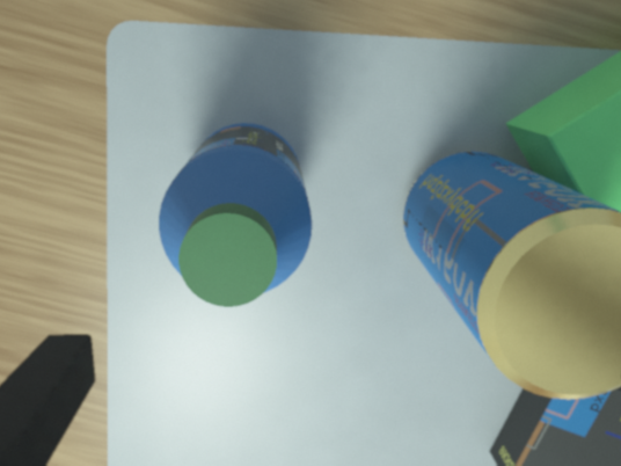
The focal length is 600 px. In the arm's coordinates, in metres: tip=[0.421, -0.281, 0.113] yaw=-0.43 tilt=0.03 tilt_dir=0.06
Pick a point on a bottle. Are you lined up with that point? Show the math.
Bottle: at (236, 216)
Spot straight below the gripper: (301, 158)
Error right in the picture ≈ -0.025 m
Error up in the picture ≈ 0.004 m
Picture right, in the arm's axes = (cos(yaw), sin(yaw)) = (cos(-0.43), sin(-0.43)) = (0.909, -0.417)
Picture up, in the arm's axes = (-sin(yaw), cos(yaw)) = (0.417, 0.909)
Move = error right × picture right + error up × picture up = -0.025 × (0.909, -0.417) + 0.004 × (0.417, 0.909) = (-0.021, 0.014) m
New position = tip + move = (0.421, -0.281) + (-0.021, 0.014) = (0.400, -0.267) m
Distance to move = √((-0.021)² + 0.014²) = 0.025 m
Lined up (within 0.02 m)? 0.025 ≥ 0.02, so no
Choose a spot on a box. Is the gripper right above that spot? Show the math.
Box: at (574, 430)
Spot straight below the gripper: (301, 158)
Error right in the picture ≈ 0.137 m
Error up in the picture ≈ -0.138 m
Picture right, in the arm's axes = (cos(yaw), sin(yaw)) = (cos(-0.43), sin(-0.43)) = (0.909, -0.417)
Picture up, in the arm's axes = (-sin(yaw), cos(yaw)) = (0.417, 0.909)
Move = error right × picture right + error up × picture up = 0.137 × (0.909, -0.417) + (-0.138) × (0.417, 0.909) = (0.067, -0.183) m
New position = tip + move = (0.421, -0.281) + (0.067, -0.183) = (0.488, -0.464) m
Distance to move = √(0.067² + (-0.183)²) = 0.195 m
Lined up (within 0.02 m)? 0.195 ≥ 0.02, so no
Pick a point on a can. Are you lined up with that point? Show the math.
Can: at (532, 270)
Spot straight below the gripper: (301, 158)
Error right in the picture ≈ 0.067 m
Error up in the picture ≈ -0.016 m
Picture right, in the arm's axes = (cos(yaw), sin(yaw)) = (cos(-0.43), sin(-0.43)) = (0.909, -0.417)
Picture up, in the arm's axes = (-sin(yaw), cos(yaw)) = (0.417, 0.909)
Move = error right × picture right + error up × picture up = 0.067 × (0.909, -0.417) + (-0.016) × (0.417, 0.909) = (0.054, -0.042) m
New position = tip + move = (0.421, -0.281) + (0.054, -0.042) = (0.475, -0.323) m
Distance to move = √(0.054² + (-0.042)²) = 0.068 m
Lined up (within 0.02 m)? 0.068 ≥ 0.02, so no
